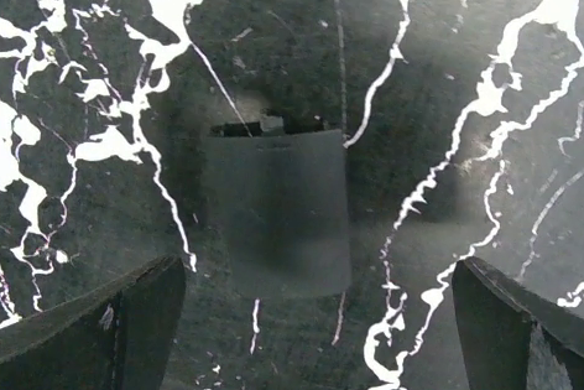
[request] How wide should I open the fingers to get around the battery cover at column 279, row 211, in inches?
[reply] about 1.7 in
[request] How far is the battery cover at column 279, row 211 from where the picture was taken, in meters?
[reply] about 0.165 m
